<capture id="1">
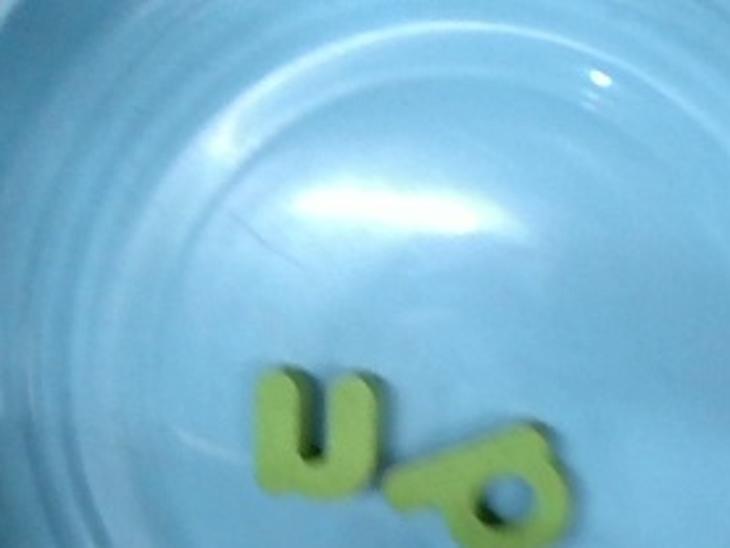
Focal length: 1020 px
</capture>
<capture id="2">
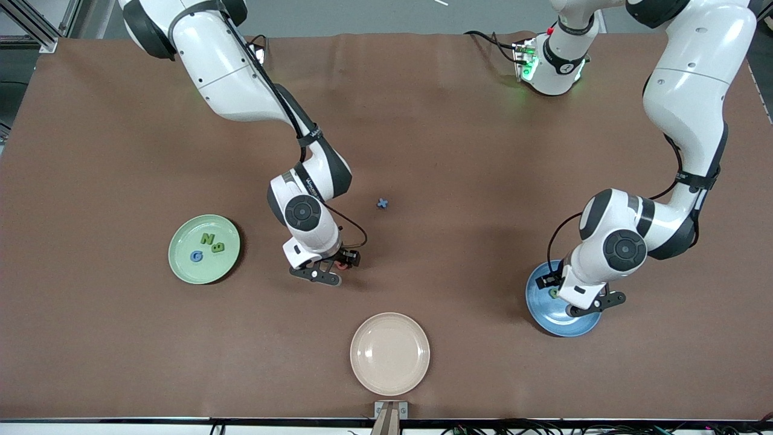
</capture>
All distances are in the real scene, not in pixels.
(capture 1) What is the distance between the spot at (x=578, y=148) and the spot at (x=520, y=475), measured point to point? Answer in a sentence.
The Euclidean distance from the spot at (x=578, y=148) to the spot at (x=520, y=475) measures 6.1 cm.
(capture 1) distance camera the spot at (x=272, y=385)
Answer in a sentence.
The estimated depth of the spot at (x=272, y=385) from the camera is 19.5 cm.
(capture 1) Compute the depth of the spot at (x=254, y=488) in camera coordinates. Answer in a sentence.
The spot at (x=254, y=488) appears at a camera distance of 20.5 cm.
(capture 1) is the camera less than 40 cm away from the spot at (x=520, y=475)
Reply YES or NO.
YES
